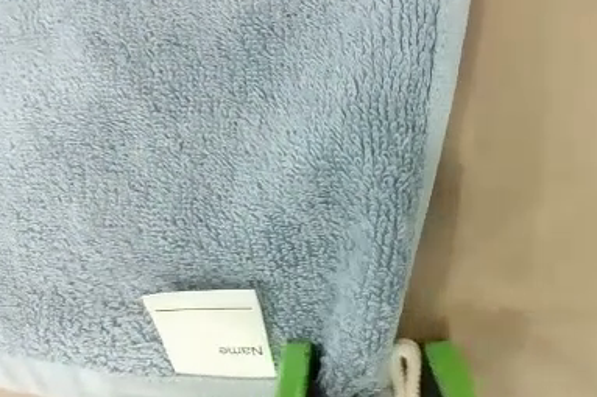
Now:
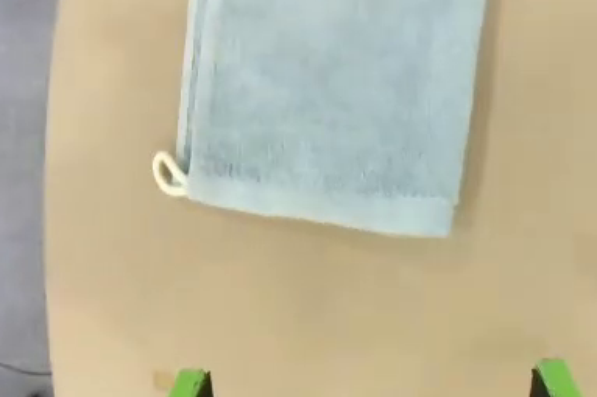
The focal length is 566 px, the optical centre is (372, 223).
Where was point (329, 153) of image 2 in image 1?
out of view
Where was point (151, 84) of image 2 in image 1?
out of view
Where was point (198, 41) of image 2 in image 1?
out of view
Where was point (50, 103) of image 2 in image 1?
out of view
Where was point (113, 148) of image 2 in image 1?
out of view
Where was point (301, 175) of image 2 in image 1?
out of view
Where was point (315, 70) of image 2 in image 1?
out of view
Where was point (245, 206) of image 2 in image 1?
out of view
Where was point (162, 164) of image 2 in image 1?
out of view
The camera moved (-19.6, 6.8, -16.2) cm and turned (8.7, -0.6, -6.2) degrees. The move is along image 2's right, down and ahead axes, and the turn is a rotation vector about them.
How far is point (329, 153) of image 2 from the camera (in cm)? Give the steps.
Match in image 1: out of view, so can't triangulate
Estimated depth ≈ 32.4 cm
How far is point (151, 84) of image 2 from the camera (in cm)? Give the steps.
Match in image 1: out of view, so can't triangulate
Estimated depth ≈ 32.9 cm
